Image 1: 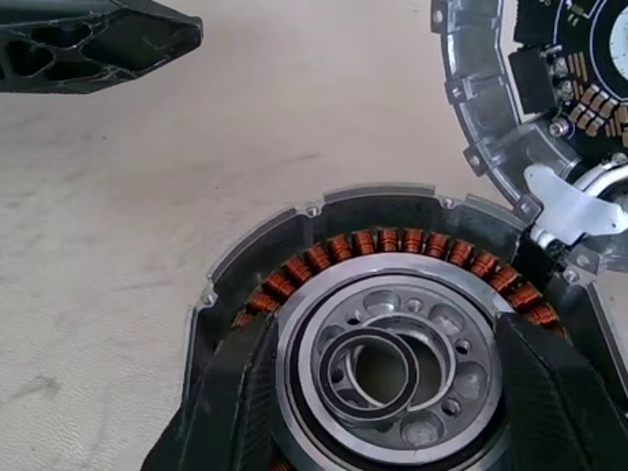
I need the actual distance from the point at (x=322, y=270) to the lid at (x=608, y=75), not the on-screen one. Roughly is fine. About 0.06 meters.
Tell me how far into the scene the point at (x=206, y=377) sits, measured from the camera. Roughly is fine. Approximately 0.08 meters.
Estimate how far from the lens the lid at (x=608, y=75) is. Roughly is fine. Depth: 0.10 meters.
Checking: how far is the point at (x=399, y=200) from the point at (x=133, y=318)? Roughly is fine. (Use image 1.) About 0.08 meters, straight-line.
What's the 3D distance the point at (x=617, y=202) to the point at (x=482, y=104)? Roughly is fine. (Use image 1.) About 0.03 meters, straight-line.
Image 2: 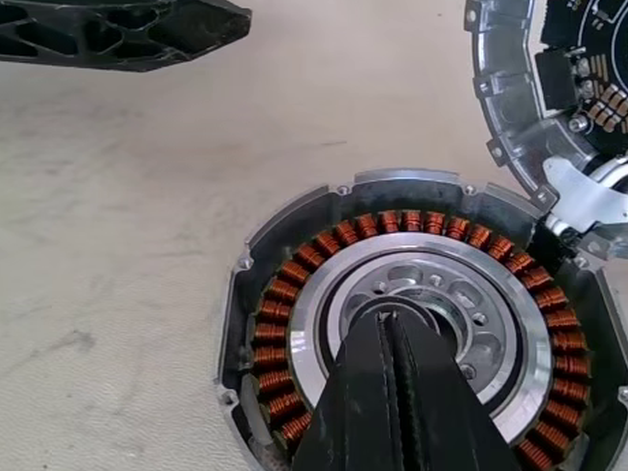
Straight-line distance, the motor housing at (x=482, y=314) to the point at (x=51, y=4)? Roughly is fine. Straight line: 0.12 meters.
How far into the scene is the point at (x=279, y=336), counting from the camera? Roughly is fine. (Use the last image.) Roughly 0.12 meters.
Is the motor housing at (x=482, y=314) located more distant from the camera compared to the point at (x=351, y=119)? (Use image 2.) no
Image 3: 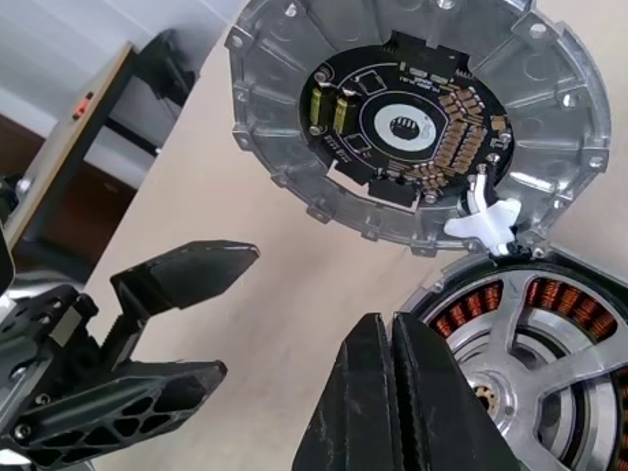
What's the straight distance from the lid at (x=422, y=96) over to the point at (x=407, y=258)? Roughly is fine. Somewhere around 0.10 meters.
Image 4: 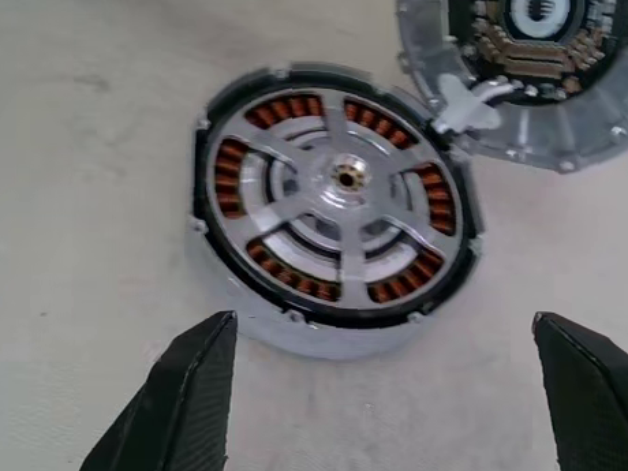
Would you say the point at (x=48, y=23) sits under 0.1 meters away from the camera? no
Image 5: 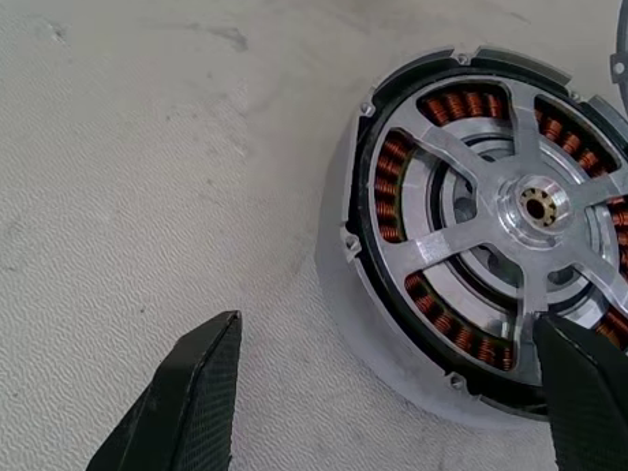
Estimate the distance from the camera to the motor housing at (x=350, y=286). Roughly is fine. Maybe 0.11 meters.
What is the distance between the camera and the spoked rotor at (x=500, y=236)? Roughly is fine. It's about 0.12 meters away.
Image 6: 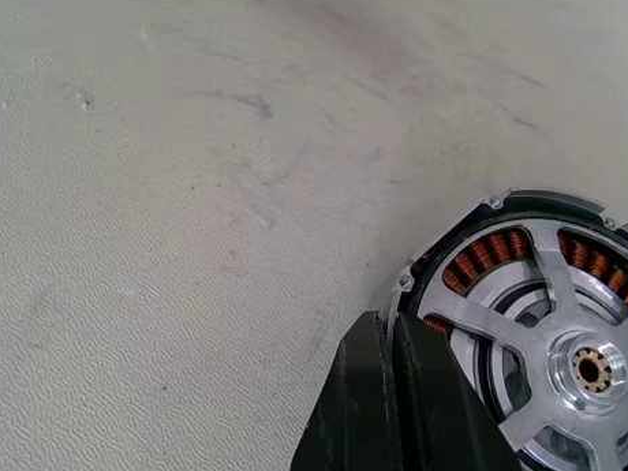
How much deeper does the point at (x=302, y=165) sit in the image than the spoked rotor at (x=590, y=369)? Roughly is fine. The point at (x=302, y=165) is farther by 0.05 meters.
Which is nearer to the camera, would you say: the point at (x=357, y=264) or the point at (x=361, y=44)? That's the point at (x=357, y=264).
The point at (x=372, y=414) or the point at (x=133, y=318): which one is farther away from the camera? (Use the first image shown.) That's the point at (x=133, y=318).
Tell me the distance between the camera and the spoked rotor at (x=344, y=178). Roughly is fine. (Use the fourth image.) I'd estimate 0.16 meters.
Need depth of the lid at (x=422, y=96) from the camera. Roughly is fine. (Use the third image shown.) About 0.13 meters.
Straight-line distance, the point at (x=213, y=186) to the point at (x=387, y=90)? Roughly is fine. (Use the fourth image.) Estimated: 0.07 meters.
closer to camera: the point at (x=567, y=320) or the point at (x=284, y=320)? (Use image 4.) The point at (x=567, y=320) is closer to the camera.
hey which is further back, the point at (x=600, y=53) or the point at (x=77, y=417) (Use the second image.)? That's the point at (x=77, y=417).
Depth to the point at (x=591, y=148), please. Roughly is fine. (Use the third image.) Its depth is about 0.11 meters.
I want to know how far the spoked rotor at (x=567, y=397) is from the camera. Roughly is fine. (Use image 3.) Approximately 0.12 meters.
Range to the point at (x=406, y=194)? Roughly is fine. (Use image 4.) Approximately 0.16 meters.
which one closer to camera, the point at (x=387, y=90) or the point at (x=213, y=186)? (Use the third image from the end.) The point at (x=213, y=186) is nearer the lens.
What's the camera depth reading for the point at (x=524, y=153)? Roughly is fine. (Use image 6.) 0.17 meters from the camera.
